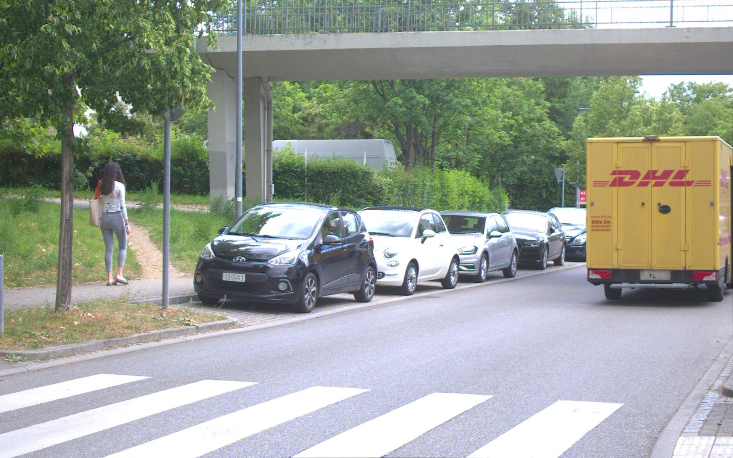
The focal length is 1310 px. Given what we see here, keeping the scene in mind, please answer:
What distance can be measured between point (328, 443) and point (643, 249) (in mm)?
13276

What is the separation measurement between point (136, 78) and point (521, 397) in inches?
240

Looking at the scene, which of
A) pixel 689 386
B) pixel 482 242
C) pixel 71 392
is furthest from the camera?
pixel 482 242

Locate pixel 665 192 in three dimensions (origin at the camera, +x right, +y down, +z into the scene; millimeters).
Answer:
(4686, -485, 20368)

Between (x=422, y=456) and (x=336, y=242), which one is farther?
(x=336, y=242)

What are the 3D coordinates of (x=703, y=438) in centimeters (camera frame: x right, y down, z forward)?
(212, 133, 819)

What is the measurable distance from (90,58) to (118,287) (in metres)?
6.29

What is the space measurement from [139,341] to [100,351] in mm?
736

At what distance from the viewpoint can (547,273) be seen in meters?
31.6

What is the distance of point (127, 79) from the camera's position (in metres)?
14.4

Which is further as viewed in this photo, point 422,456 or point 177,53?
point 177,53

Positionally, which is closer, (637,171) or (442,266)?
(637,171)

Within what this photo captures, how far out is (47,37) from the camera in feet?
46.6

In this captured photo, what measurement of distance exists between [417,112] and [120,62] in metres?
29.0

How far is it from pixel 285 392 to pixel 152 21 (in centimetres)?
506

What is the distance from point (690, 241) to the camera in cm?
2025

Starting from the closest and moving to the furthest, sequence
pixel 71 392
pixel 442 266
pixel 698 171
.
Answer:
1. pixel 71 392
2. pixel 698 171
3. pixel 442 266

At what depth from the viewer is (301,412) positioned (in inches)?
364

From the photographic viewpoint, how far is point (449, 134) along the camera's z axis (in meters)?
49.4

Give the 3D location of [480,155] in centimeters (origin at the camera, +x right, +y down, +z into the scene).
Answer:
(506, -298, 5670)

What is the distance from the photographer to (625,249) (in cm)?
2059

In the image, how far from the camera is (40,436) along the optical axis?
8.27m

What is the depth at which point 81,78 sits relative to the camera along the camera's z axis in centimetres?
1410
